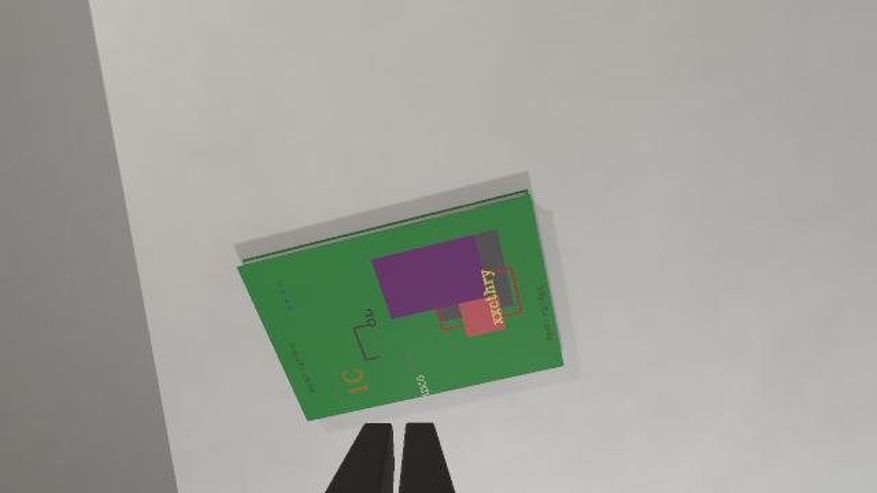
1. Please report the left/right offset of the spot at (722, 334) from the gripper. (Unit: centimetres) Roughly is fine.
Just about 23 centimetres to the right.
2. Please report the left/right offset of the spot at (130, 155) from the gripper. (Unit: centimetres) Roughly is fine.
Just about 19 centimetres to the left.
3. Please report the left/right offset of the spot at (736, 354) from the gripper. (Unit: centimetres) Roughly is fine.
Just about 25 centimetres to the right.
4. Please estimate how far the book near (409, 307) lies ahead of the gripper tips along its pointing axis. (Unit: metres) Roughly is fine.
The book near (409, 307): 0.24 metres.
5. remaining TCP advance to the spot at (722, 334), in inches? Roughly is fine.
About 10 inches, forward only.
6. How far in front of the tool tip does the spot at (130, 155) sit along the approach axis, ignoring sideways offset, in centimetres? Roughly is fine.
Approximately 25 centimetres.
